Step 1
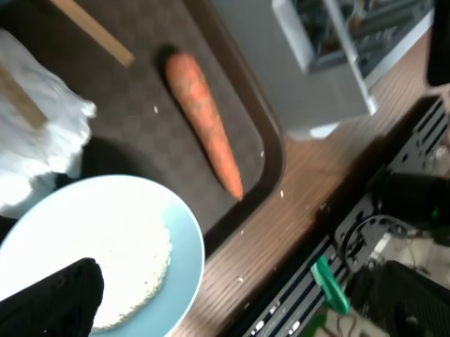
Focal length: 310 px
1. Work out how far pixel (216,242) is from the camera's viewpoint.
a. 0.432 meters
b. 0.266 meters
b
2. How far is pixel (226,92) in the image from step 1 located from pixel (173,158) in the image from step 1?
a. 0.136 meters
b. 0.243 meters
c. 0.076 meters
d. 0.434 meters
c
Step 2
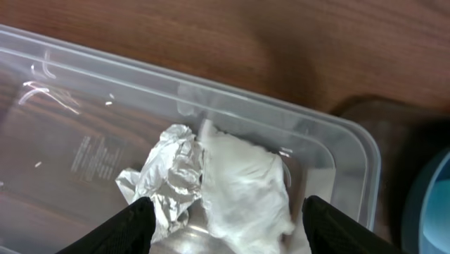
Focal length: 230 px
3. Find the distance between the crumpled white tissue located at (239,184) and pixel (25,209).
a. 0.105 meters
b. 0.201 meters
b
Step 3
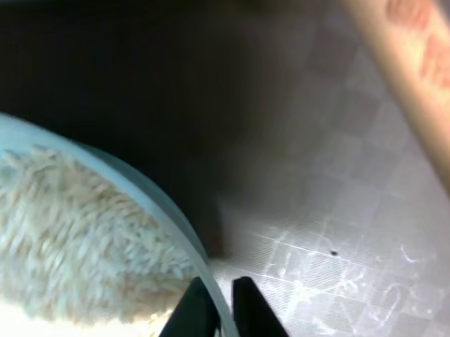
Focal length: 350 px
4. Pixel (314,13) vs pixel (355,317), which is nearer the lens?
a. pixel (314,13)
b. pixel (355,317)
a
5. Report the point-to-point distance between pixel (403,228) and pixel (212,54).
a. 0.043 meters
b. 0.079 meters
b
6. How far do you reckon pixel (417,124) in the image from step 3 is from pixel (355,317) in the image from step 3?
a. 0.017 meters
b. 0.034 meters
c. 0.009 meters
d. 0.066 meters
d
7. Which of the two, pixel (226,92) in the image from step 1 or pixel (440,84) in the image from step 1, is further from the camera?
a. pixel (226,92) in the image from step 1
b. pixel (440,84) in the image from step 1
a
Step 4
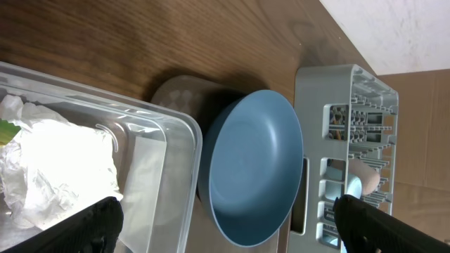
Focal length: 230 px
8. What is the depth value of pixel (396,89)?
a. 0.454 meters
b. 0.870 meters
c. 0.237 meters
b
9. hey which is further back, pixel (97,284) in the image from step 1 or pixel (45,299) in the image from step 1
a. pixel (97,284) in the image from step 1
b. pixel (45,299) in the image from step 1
a
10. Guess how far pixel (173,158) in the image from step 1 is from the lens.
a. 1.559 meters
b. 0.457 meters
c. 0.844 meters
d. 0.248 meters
d
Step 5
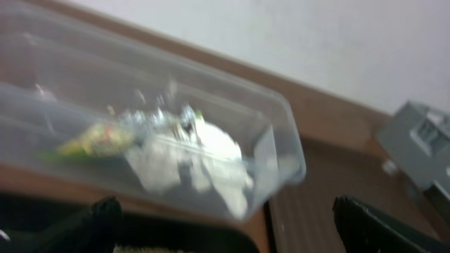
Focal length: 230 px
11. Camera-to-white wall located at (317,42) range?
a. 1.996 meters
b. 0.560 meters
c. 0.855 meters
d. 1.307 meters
b
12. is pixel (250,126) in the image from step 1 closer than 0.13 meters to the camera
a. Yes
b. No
b
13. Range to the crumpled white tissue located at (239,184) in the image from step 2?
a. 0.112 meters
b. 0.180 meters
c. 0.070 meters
b
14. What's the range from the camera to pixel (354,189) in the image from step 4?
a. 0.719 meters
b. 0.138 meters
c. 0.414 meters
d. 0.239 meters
c
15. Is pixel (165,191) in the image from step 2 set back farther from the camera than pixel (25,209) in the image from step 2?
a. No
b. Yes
a
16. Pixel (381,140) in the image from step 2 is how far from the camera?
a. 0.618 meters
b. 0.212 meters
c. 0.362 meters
b
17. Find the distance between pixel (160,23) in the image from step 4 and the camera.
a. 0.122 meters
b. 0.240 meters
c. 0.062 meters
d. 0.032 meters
b
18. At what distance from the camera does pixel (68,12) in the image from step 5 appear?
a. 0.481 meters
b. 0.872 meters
a
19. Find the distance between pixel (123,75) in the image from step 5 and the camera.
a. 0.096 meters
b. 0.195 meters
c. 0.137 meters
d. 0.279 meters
d
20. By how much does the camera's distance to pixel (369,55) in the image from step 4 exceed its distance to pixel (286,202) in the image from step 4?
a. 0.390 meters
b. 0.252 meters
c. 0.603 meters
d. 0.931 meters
a
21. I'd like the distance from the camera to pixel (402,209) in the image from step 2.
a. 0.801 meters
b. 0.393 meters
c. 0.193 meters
c
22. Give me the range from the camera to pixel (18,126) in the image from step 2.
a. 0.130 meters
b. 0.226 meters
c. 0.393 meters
b
